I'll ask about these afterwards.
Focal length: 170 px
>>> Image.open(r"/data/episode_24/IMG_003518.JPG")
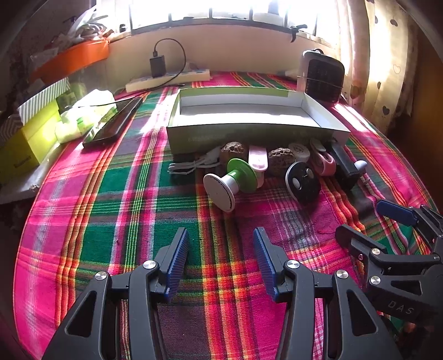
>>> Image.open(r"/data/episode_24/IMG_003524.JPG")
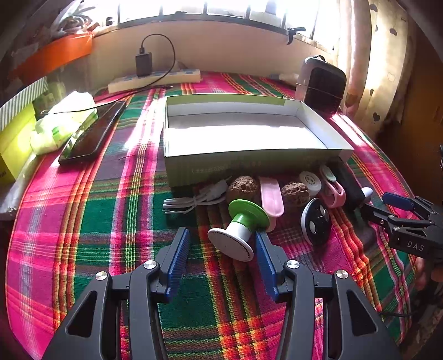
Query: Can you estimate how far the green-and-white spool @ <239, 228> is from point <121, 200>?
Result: Approximately 112 mm.
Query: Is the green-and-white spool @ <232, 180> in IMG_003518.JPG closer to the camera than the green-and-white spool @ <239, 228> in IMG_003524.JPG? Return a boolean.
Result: False
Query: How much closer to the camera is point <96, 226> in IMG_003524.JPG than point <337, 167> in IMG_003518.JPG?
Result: 42 mm.
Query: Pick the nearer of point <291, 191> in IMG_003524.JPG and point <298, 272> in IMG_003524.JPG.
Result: Point <298, 272> in IMG_003524.JPG.
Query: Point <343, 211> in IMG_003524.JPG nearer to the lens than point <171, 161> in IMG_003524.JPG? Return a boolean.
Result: False
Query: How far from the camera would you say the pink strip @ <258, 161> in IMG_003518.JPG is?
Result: Approximately 151 mm.
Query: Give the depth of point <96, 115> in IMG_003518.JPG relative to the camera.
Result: Approximately 253 mm.
